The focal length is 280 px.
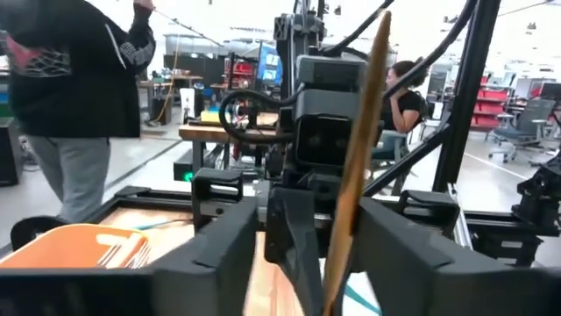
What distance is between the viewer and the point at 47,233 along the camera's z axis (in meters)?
0.379

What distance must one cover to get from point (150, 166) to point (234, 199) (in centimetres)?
356.2

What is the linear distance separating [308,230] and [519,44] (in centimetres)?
627.4

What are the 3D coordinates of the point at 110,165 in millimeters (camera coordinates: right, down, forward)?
(-2021, 60, 3324)

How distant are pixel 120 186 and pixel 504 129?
5954 mm

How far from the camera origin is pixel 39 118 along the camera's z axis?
109.0cm

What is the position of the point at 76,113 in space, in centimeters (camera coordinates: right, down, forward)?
(-81.4, -18.4, 111.2)

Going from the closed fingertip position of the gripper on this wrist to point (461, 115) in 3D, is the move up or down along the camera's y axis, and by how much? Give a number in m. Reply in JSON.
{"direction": "up", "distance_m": 0.111}

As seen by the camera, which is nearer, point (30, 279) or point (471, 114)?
point (30, 279)

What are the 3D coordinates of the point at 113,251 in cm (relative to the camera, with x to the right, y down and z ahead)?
(-24.1, 13.0, 40.2)

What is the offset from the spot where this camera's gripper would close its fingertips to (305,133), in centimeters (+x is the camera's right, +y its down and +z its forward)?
(0.6, -3.8, 9.3)

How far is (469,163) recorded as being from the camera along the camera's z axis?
4348mm

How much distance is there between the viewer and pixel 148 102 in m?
5.282

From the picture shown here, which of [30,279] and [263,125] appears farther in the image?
[263,125]

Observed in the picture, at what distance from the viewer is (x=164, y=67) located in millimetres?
5067

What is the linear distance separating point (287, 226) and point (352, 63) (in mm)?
151

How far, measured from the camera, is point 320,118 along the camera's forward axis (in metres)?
0.193

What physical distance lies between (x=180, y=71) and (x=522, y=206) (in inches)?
208.31

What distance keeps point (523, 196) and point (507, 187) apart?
3.554 meters

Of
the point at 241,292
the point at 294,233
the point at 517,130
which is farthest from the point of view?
the point at 517,130

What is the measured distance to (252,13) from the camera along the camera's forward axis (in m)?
4.732

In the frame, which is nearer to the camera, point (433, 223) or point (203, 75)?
point (433, 223)

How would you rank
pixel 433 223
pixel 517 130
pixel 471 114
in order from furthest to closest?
1. pixel 517 130
2. pixel 471 114
3. pixel 433 223

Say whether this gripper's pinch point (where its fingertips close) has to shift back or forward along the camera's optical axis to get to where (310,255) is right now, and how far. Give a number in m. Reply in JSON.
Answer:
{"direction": "forward", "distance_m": 0.046}

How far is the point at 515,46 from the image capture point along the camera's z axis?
4.681 m

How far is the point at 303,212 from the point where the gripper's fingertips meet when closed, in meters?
0.071

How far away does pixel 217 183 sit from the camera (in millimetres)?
210
